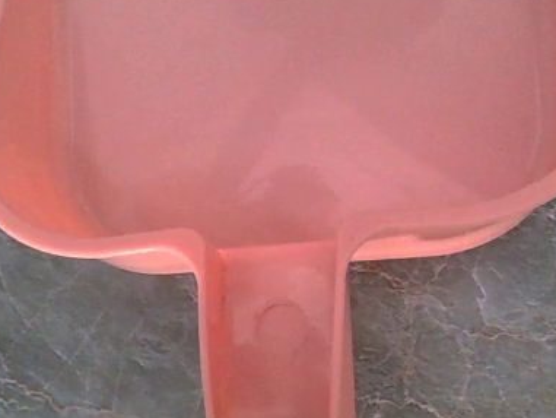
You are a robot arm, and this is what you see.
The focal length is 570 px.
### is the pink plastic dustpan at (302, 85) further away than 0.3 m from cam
no

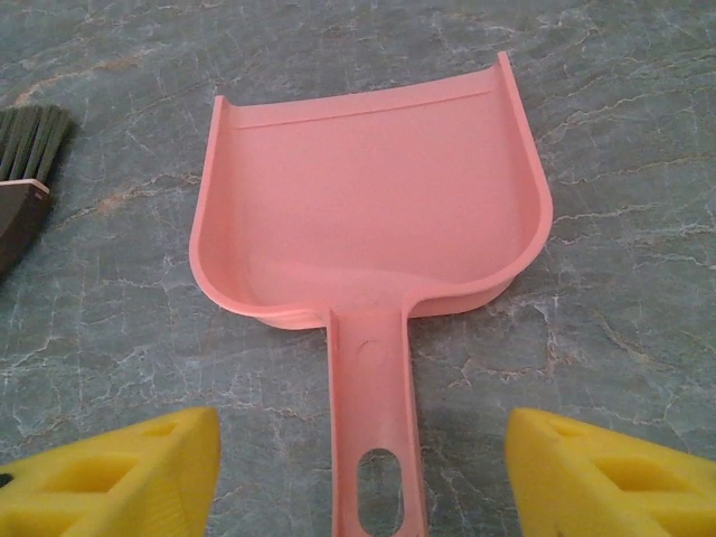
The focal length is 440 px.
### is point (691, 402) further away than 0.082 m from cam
yes

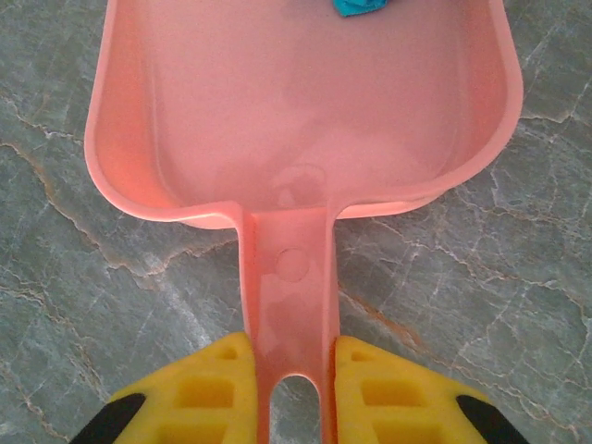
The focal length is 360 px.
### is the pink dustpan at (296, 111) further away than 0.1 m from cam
yes

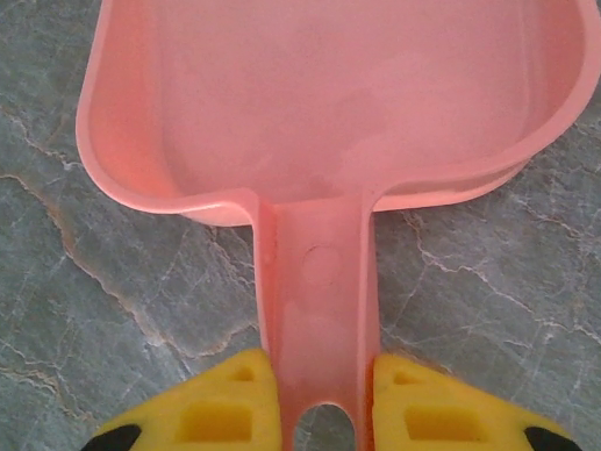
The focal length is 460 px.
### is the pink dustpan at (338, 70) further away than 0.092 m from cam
yes

